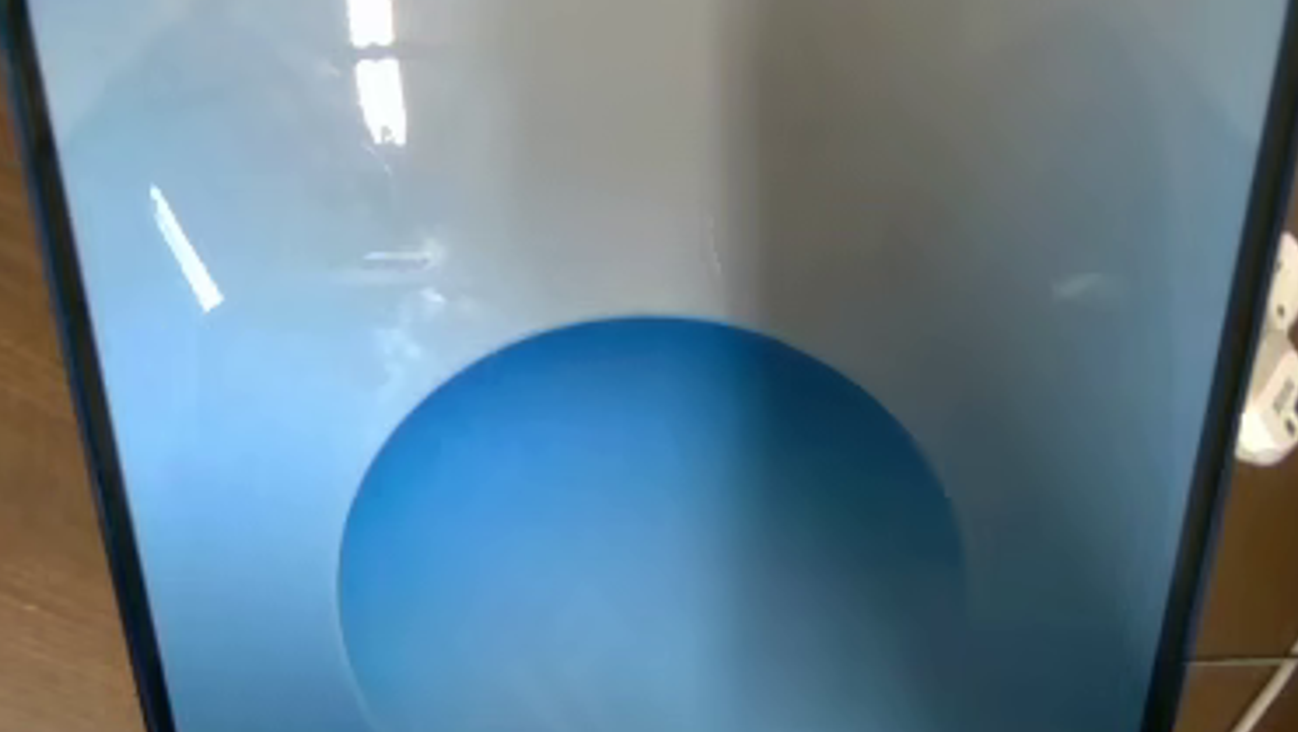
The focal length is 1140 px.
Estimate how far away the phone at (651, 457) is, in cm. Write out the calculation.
True size ≈ 7.6 cm
Edges: (89, 457), (1226, 457)
Apparent size = 1226 - 89 = 1137 px
Distance = focal length * true size / apparent size = 1140 * 7.6 / 1137 = 7.6 cm
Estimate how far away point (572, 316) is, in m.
0.074
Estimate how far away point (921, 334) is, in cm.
7.3
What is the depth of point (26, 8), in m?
0.067
